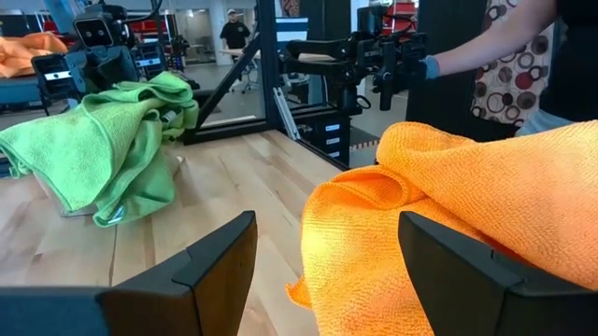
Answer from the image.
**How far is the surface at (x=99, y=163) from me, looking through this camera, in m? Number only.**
0.36

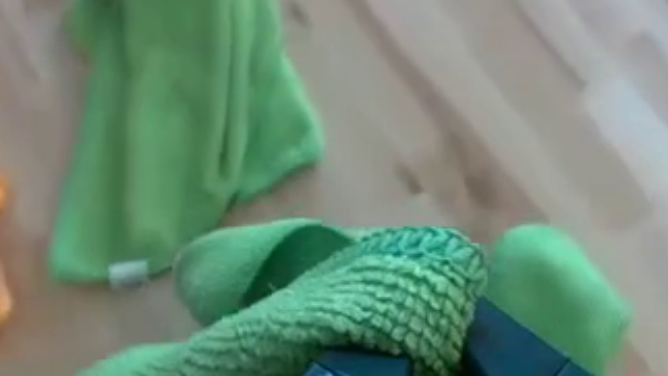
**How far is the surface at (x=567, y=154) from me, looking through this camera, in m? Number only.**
0.46

